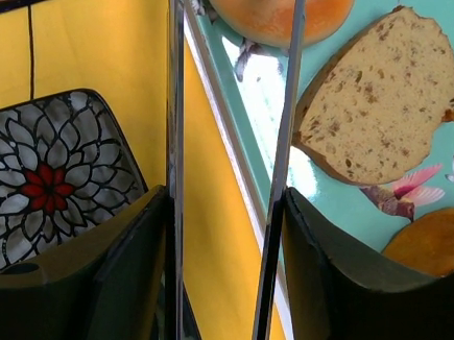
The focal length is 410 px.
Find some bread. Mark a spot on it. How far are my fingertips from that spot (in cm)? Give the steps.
Where the fingertips would meet: pixel (225, 195), depth ≈ 14.9 cm
Bread: pixel (371, 112), depth ≈ 24.6 cm
Ahead = object depth - fingertip depth = 24.6 - 14.9 = 9.7 cm
Right of the fingertips ≈ 8.4 cm
Down from the fingertips ≈ -3.9 cm
Distance = √(ahead² + right² + down²) = √(9.7² + 8.4² + (-3.9)²) = 13.4 cm
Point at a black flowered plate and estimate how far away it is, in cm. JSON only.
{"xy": [8, 183], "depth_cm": 23.6}
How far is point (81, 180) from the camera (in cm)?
23.9
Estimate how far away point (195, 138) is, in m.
0.254
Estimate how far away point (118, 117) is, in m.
0.246
